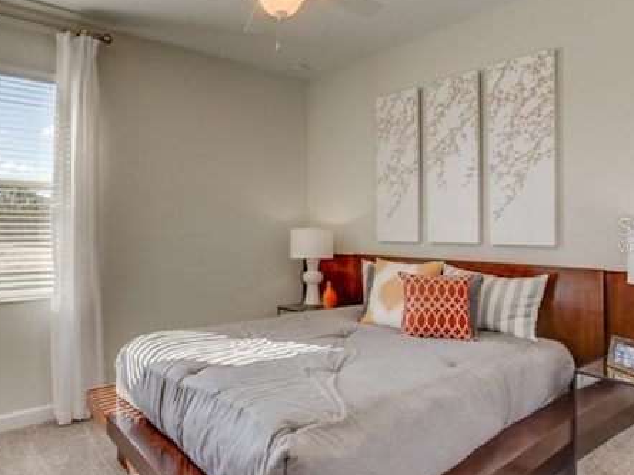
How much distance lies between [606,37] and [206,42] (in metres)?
2.55

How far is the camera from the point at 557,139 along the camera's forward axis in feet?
9.39

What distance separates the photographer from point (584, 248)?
2784 mm

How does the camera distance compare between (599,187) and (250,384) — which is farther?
(599,187)

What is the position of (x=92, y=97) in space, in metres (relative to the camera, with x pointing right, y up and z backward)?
(-1.49, 0.93, -2.96)

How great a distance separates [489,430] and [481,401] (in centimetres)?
12

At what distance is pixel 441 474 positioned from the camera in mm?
1669

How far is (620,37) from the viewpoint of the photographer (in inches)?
105

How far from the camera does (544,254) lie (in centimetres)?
295

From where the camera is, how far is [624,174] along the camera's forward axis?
265 centimetres

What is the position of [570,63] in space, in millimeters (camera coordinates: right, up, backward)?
(1450, 1006, -2823)

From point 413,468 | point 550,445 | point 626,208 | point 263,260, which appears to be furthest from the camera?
point 263,260

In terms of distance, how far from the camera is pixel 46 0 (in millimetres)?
2768

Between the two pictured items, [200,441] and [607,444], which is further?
[607,444]

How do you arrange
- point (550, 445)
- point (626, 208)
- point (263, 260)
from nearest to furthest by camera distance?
1. point (550, 445)
2. point (626, 208)
3. point (263, 260)

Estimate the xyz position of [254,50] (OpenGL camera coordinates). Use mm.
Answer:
(-499, 1481, -3645)

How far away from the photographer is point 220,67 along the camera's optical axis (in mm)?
3795

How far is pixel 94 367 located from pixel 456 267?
98.4 inches

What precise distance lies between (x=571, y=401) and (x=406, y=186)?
1.79m

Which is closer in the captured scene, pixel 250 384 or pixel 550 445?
pixel 250 384

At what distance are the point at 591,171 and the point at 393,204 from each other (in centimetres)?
134

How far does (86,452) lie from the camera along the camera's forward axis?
97.9 inches

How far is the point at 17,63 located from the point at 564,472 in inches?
151
